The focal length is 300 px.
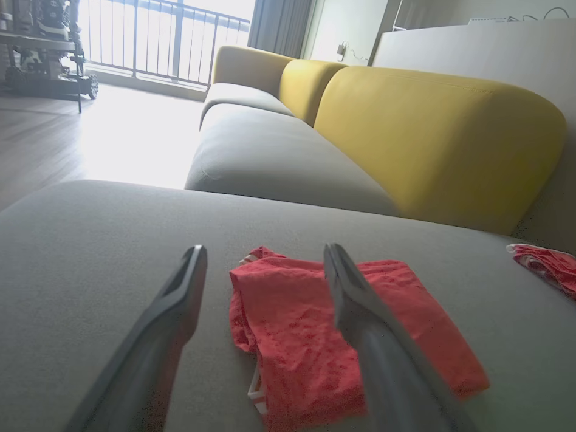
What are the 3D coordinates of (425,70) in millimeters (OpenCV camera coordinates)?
(611, -653, 1341)

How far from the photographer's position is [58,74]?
218.5 centimetres

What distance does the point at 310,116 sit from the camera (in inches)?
68.93

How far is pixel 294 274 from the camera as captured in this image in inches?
11.54

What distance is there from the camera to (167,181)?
137.1cm

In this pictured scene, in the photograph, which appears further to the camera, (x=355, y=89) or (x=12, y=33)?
(x=12, y=33)

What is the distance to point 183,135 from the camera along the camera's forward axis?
6.687 ft

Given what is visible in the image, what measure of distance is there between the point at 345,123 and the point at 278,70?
154.7 cm

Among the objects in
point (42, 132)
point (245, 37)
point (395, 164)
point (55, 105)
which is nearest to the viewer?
point (395, 164)

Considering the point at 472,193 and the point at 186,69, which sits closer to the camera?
the point at 472,193

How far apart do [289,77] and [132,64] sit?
215.6 cm

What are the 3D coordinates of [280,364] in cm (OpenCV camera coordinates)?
(-0.6, 10.8, 21.9)

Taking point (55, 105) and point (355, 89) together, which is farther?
point (55, 105)

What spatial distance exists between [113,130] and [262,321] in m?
2.03

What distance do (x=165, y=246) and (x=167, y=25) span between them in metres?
3.72

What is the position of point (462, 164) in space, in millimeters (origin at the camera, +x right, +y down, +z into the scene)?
(422, -126, 745)

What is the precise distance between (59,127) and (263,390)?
2061mm

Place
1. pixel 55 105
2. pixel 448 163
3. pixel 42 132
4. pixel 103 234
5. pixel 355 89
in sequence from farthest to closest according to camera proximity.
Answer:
pixel 55 105 > pixel 42 132 > pixel 355 89 > pixel 448 163 > pixel 103 234

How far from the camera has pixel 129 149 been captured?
1596mm

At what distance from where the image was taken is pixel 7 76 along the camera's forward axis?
77.67 inches

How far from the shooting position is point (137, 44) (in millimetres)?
3118

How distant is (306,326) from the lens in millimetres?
255

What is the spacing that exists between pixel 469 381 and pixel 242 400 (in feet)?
0.64
